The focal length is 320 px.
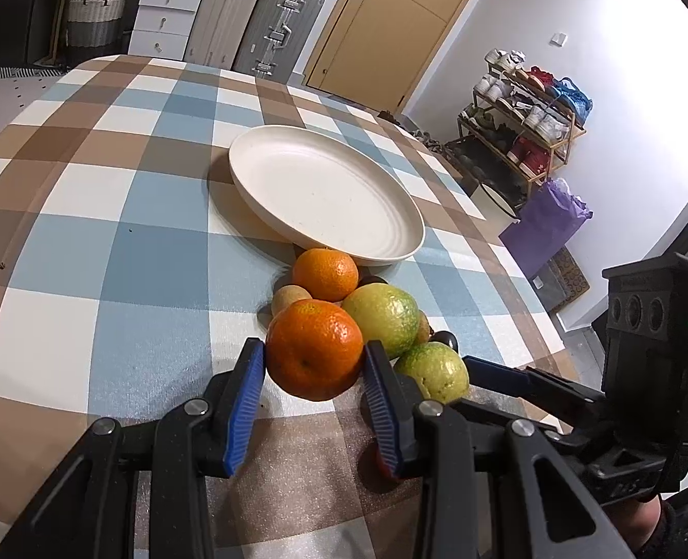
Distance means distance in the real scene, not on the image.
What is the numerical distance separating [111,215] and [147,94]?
0.906 feet

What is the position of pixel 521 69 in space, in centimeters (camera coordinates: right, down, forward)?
(128.3, -141.8, 158.0)

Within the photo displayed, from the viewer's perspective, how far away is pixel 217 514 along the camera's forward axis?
122 mm

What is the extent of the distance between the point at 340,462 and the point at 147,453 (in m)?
0.146

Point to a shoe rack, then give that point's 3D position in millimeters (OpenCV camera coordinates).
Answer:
(517, 123), at (1120, -952, 1597)

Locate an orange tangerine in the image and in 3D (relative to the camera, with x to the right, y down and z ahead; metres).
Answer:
[312,339], at (-0.011, 0.022, 0.114)

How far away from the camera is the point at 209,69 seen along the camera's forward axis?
1.620ft

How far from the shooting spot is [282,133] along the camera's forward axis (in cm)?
36.3

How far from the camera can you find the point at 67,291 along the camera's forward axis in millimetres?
146

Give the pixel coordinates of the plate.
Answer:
(394, 257)

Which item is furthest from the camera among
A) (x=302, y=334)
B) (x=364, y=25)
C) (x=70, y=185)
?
(x=364, y=25)

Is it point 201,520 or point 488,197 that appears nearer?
point 201,520

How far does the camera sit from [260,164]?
32.8cm

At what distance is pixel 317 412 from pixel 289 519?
0.240 feet

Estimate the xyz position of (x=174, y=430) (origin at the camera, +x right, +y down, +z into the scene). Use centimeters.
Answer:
(-3.9, 3.6, 6.1)

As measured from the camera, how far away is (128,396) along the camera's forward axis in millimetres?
137

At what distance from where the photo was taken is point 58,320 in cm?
13.3

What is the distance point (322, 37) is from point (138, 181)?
122.10 inches

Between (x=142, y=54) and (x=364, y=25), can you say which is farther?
(x=364, y=25)

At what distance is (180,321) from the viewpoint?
18.3 centimetres
